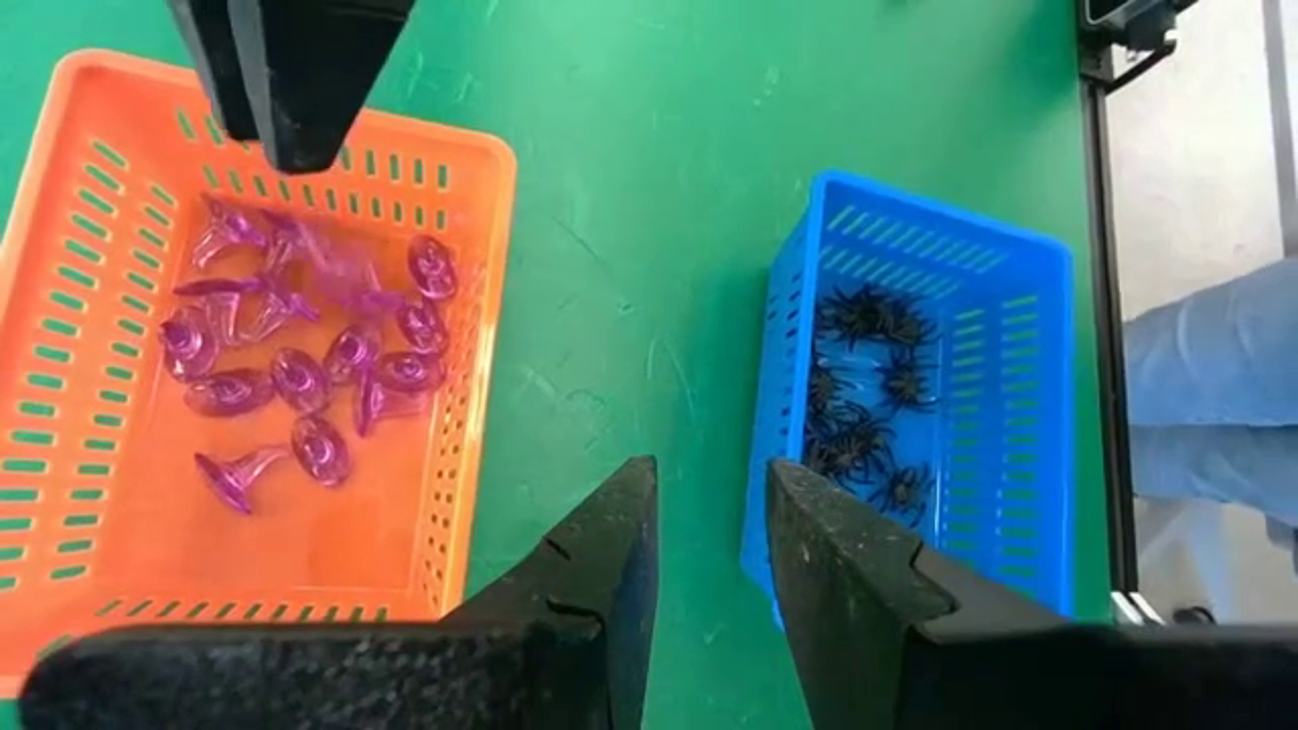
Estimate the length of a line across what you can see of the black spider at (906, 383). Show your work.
Real size ≈ 2.5 cm
Edges: (900, 350), (911, 408)
Apparent size = sqrt((911 - 900)^2 + (408 - 350)^2) = 59 px
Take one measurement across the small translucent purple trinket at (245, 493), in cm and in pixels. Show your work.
Real size ≈ 1.8 cm
Edges: (241, 458), (248, 514)
Apparent size = sqrt((248 - 241)^2 + (514 - 458)^2) = 56 px
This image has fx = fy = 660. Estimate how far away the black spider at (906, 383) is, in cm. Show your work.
Depth = focal length * real size / apparent size = 660 * 2.5 / 59 = 28.0 cm
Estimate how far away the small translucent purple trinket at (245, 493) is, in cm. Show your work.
Depth = focal length * real size / apparent size = 660 * 1.8 / 56 = 21.2 cm
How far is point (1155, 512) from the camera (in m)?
1.309
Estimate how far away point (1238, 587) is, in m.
1.359
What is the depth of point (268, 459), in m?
0.209
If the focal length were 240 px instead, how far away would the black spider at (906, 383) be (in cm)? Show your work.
Depth = focal length * real size / apparent size = 240 * 2.5 / 59 = 10.2 cm
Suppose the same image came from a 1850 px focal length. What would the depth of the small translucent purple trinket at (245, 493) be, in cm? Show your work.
Depth = focal length * real size / apparent size = 1850 * 1.8 / 56 = 59.5 cm
